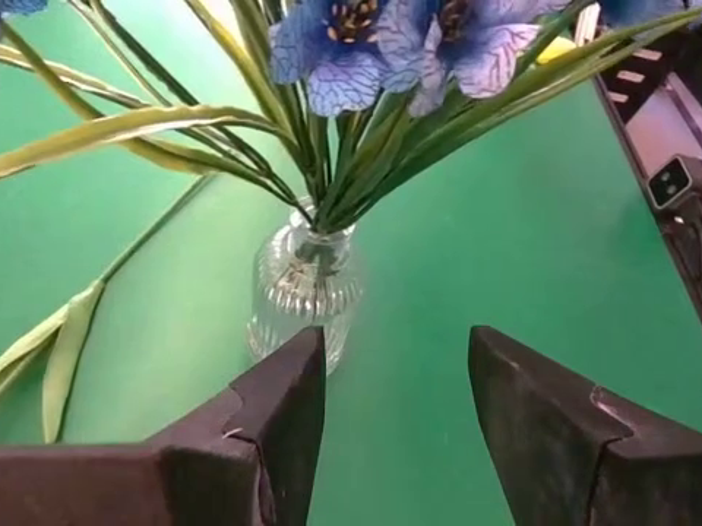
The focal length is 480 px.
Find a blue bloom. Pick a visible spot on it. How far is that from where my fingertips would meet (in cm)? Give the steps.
Where the fingertips would meet: pixel (397, 350), depth ~ 11.0 cm
Blue bloom: pixel (325, 50), depth ~ 9.9 cm
Forward = object depth - fingertip depth = 9.9 - 11.0 = -1.1 cm
Right of the fingertips ~ -1.6 cm
Down from the fingertips ~ -6.5 cm
Total distance = sqrt(forward**2 + right**2 + down**2) = sqrt((-1.1)**2 + (-1.6)**2 + (-6.5)**2) = 6.8 cm
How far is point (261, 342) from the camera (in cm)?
28.9
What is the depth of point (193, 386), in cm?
28.3
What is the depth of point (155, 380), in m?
0.280
